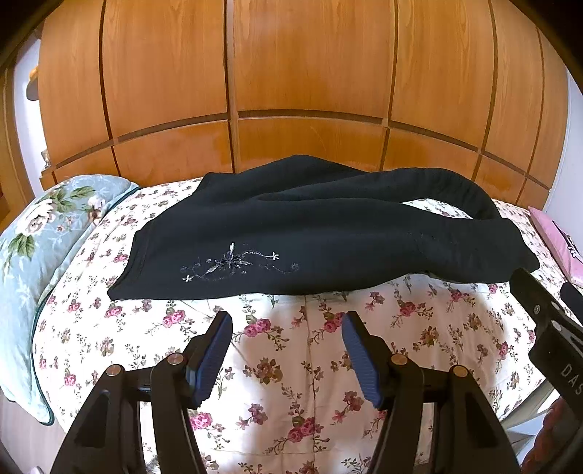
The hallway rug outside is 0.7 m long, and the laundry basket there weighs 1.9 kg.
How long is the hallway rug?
The hallway rug is 0.7 m long.
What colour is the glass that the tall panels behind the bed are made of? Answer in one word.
Wood
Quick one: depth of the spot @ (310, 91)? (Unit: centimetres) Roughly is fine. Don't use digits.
Forty-two centimetres
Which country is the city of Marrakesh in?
Marrakesh is in Morocco.
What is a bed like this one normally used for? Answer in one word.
Sleeping
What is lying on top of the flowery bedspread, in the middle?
A large piece of black cloth with a small embroidered design is lying on the bedspread.
